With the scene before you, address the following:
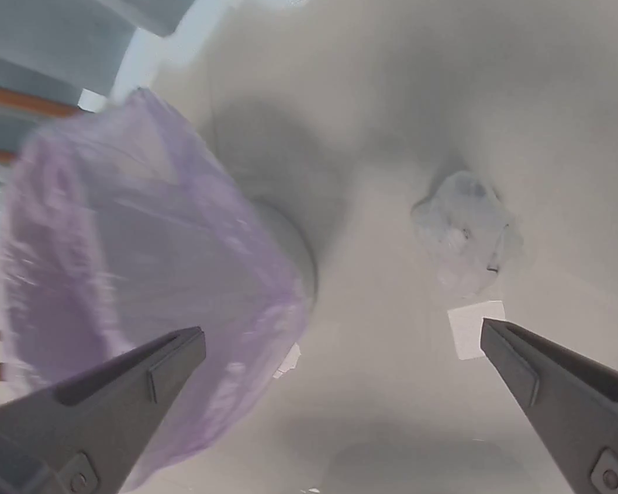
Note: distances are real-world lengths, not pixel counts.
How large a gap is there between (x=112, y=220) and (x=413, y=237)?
0.253 meters

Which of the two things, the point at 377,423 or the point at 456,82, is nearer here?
the point at 456,82

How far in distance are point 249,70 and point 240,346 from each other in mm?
361

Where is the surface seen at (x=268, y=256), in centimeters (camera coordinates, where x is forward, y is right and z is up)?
(15.8, -2.1, -0.5)

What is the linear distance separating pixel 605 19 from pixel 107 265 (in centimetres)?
46.1

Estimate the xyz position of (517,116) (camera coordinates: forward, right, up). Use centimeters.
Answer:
(23.0, 20.0, 11.9)

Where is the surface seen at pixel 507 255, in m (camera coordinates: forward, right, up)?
(0.252, 0.185, -0.015)

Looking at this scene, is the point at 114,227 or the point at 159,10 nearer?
the point at 114,227

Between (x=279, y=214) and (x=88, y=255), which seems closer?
(x=88, y=255)

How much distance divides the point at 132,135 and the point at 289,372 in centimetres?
32.0

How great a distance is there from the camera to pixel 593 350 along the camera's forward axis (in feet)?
0.718

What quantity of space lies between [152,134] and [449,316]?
291mm

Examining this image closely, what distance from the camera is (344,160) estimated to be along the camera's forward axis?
315mm

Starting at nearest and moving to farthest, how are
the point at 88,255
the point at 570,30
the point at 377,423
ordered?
the point at 88,255
the point at 570,30
the point at 377,423

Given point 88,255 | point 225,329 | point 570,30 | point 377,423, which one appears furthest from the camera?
point 377,423

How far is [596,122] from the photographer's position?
0.637 ft

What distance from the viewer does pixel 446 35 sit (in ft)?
0.816

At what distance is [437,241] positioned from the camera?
243 mm

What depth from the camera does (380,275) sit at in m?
0.309

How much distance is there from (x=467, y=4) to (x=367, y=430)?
49.7 cm

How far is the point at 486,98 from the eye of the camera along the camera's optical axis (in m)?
0.241

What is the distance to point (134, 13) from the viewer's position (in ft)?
1.032

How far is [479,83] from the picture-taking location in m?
0.242
